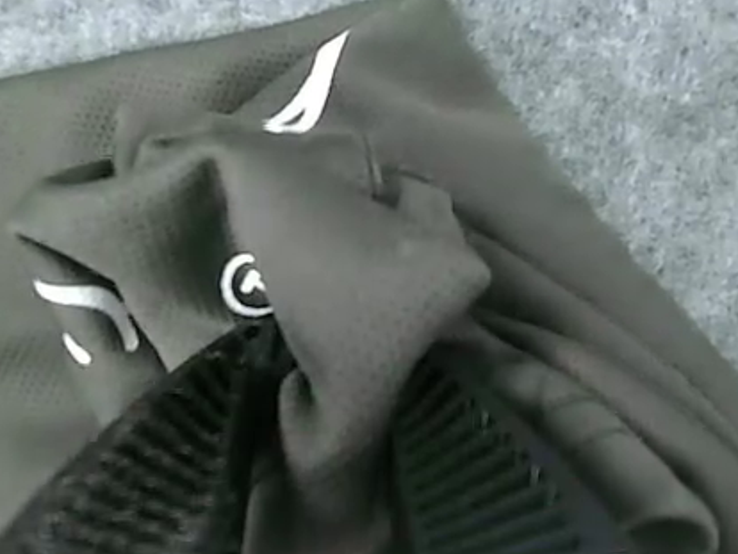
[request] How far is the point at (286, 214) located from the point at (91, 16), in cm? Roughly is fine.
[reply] I get 6 centimetres.
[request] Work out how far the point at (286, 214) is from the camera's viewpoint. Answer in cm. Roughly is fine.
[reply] Estimated at 12 centimetres.
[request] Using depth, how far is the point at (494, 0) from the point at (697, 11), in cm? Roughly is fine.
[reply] Just about 4 centimetres.
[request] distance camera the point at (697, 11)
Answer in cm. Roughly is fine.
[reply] 15 centimetres, roughly.
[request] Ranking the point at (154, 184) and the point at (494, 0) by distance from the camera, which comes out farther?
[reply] My answer is the point at (494, 0).
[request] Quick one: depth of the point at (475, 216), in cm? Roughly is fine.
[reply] The point at (475, 216) sits about 14 centimetres away.
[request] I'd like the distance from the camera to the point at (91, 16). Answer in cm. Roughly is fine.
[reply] It's about 15 centimetres away.
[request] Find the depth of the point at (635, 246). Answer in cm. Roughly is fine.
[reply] About 15 centimetres.
